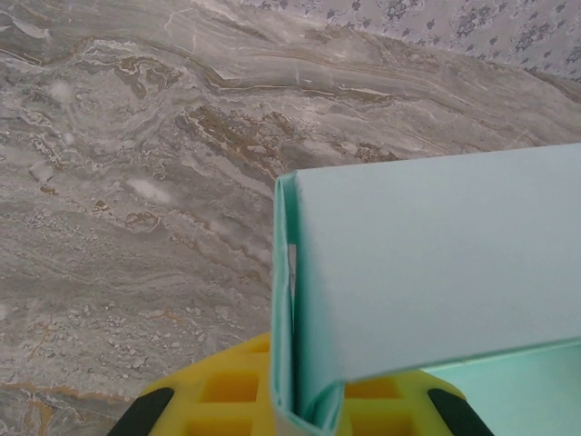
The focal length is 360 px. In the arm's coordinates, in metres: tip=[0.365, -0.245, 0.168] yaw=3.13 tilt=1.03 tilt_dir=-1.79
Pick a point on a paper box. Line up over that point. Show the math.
Paper box: pixel (426, 273)
Where the gripper would land: (299, 352)
Offset right in the picture: about 0.014 m
Offset up in the picture: about 0.010 m
Picture right, in the arm's axes = (cos(yaw), sin(yaw)) = (cos(3.13), sin(3.13)) = (-1.000, 0.012)
Picture up, in the arm's axes = (-sin(yaw), cos(yaw)) = (-0.012, -1.000)
Move = offset right * picture right + offset up * picture up = 0.014 * (-1.000, 0.012) + 0.010 * (-0.012, -1.000) = (-0.014, -0.010) m
New position = tip + move = (0.365, -0.245) + (-0.014, -0.010) = (0.351, -0.255) m
Distance to move = sqrt((-0.014)^2 + (-0.010)^2) = 0.017 m
Lined up already (within 0.02 m)? 0.017 < 0.02, so yes
